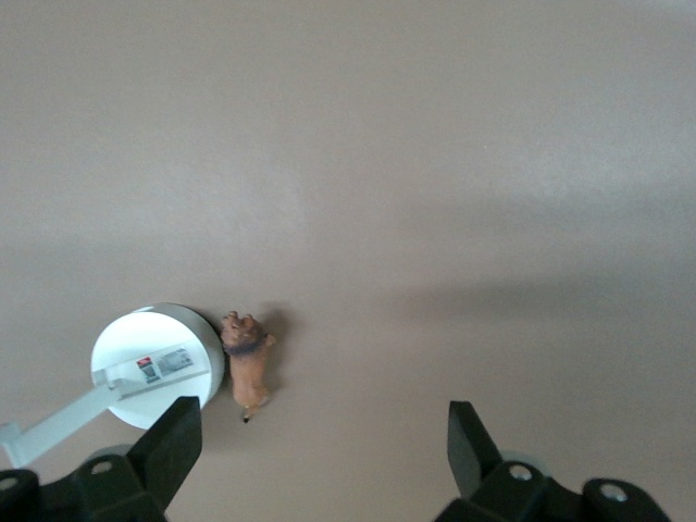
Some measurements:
Point to the lion statue, then give the depth in mm.
Answer:
(249, 367), 369 millimeters
